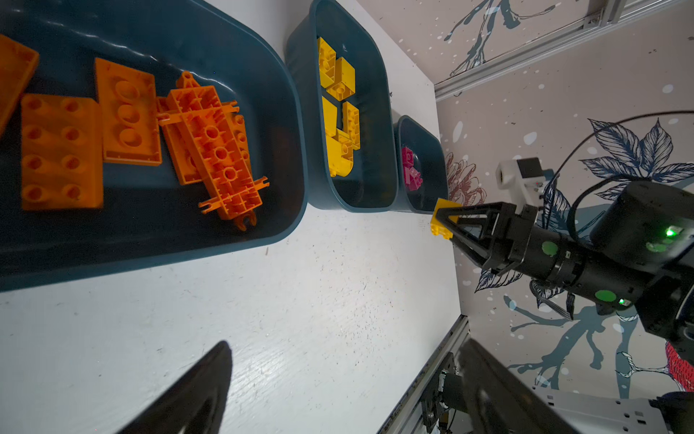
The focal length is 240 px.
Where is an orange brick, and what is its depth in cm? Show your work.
Pixel: (61, 121)
Endpoints: (62, 96), (62, 208)
Size in pixels = 208 - 96 = 112 px
Physical size: about 6.3 cm
Depth = focal length * physical size / size in pixels = 240 * 6.3 / 112 = 13.5 cm
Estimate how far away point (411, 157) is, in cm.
52.7
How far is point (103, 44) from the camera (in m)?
0.172
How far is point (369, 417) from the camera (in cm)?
36.3
